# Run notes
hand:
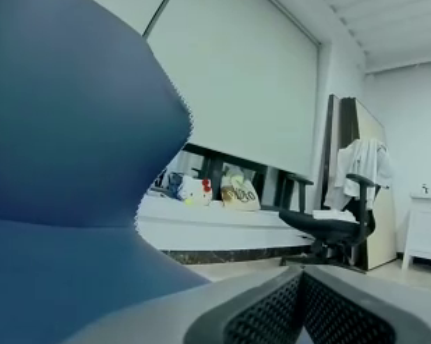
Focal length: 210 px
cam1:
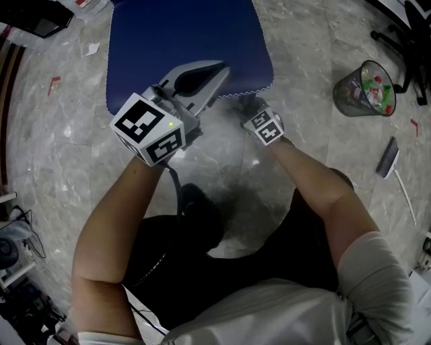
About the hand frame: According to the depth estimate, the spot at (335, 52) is 2.16 m from the camera.
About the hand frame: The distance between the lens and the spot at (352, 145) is 1.54 m.
